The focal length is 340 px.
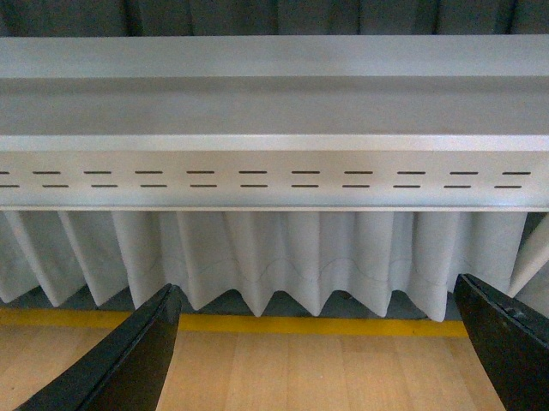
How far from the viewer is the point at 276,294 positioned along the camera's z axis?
0.809 m

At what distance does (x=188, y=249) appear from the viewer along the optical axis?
2.385ft

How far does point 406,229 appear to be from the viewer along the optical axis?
0.698m

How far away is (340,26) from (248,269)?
0.497 metres

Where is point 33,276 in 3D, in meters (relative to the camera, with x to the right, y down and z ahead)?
(-0.544, 0.151, 0.764)

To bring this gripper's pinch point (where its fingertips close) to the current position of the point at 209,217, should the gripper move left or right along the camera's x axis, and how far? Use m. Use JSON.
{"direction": "left", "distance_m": 0.144}

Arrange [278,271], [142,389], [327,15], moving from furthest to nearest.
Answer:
[278,271] > [327,15] > [142,389]

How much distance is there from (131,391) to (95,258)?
0.792 m

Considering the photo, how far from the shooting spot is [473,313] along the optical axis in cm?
9.0

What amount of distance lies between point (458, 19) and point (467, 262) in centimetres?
48.5

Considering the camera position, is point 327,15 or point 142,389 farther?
point 327,15

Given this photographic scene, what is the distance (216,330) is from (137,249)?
0.251 m

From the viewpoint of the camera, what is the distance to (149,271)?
747 millimetres

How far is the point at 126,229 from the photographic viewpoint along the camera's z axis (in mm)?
713

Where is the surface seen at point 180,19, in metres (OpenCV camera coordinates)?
(-0.155, -0.314, 0.558)

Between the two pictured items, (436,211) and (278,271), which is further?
(278,271)

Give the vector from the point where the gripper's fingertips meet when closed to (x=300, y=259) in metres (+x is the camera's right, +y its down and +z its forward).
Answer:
(0.049, 0.088, 0.649)

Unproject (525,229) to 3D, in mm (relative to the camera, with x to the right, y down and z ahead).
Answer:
(492, 40, 664)

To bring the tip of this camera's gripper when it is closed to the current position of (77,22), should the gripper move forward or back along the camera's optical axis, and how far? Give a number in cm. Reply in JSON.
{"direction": "forward", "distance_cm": 45.2}

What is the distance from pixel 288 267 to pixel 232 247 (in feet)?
0.441

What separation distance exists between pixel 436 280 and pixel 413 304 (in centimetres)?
10.1

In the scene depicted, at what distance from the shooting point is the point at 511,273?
0.682 m

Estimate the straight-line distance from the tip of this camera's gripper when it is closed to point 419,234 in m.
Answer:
0.668

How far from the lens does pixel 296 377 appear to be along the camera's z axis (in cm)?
69.2

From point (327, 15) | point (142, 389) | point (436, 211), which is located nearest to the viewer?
point (142, 389)

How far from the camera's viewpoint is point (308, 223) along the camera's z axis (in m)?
0.695
